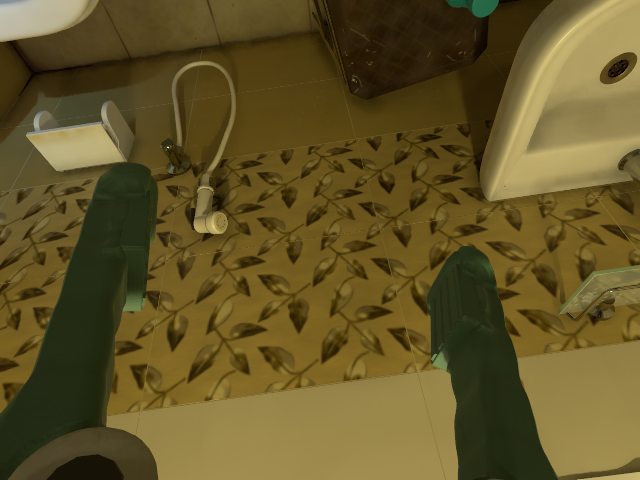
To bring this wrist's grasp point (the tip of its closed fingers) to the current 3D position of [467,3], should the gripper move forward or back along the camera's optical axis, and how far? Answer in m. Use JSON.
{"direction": "forward", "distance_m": 0.440}

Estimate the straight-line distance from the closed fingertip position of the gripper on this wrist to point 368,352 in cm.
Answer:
48.1

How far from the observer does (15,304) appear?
696mm

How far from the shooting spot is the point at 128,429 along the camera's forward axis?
0.545 meters

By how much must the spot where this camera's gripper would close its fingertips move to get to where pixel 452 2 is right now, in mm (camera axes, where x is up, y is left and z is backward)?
(382, -218, -470)

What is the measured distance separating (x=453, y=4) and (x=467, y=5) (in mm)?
37

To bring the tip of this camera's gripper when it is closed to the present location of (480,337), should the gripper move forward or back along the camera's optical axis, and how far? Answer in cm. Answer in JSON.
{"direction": "back", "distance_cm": 3.3}

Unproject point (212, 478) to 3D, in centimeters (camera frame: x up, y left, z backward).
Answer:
(-31.4, 14.2, -49.7)

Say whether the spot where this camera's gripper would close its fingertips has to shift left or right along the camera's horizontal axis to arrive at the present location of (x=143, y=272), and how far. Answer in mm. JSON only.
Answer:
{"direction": "left", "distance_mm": 39}

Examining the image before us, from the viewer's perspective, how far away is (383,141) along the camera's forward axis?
0.871 m

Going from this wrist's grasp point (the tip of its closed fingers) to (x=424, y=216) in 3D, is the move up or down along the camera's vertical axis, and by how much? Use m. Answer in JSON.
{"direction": "up", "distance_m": 0.046}

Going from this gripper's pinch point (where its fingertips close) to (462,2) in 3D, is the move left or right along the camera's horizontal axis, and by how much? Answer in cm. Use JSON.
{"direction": "right", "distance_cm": 22.9}

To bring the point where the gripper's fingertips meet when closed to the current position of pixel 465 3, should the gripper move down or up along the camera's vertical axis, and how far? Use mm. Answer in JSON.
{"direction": "up", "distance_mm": 370}

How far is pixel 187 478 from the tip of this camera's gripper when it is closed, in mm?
512

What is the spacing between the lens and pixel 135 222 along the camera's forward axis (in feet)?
0.322

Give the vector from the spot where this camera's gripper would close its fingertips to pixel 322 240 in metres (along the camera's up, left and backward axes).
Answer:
(-0.001, -0.010, -0.580)

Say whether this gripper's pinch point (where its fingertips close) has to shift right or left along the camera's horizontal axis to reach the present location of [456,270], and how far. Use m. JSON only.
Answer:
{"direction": "right", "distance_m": 0.051}

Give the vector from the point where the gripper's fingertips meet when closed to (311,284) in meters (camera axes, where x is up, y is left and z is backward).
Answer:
(-0.077, 0.010, -0.525)
